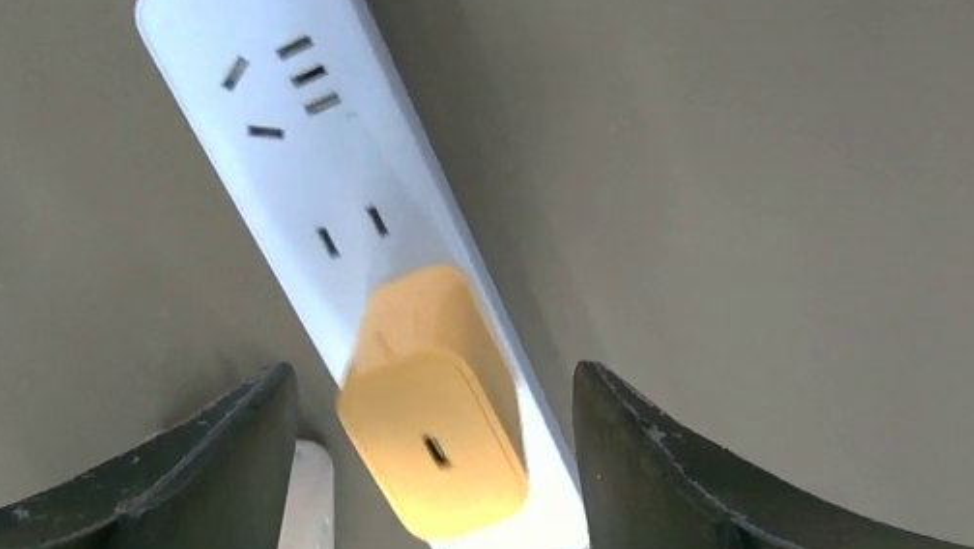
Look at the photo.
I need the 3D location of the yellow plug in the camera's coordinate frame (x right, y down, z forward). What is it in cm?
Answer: (-0.4, 2.6, 14.1)
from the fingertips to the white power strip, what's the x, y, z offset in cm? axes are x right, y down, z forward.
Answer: (-3.0, -4.5, 1.7)
